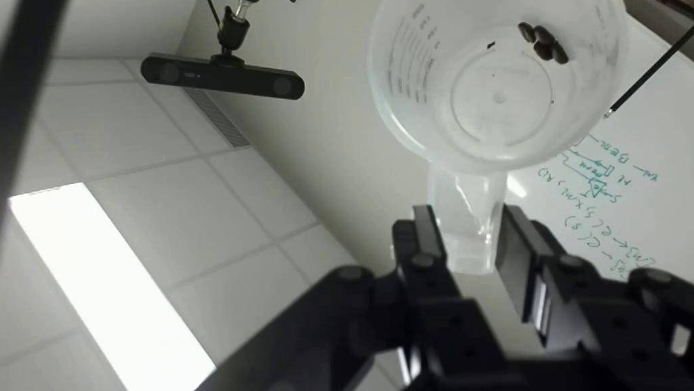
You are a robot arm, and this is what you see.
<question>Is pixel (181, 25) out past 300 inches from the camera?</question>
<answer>no</answer>
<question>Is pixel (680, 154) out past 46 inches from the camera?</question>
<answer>yes</answer>
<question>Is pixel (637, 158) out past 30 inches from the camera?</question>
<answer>yes</answer>
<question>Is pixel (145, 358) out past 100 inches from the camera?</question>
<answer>no</answer>
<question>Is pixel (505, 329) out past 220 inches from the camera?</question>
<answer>no</answer>
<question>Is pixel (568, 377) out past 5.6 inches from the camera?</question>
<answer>no</answer>
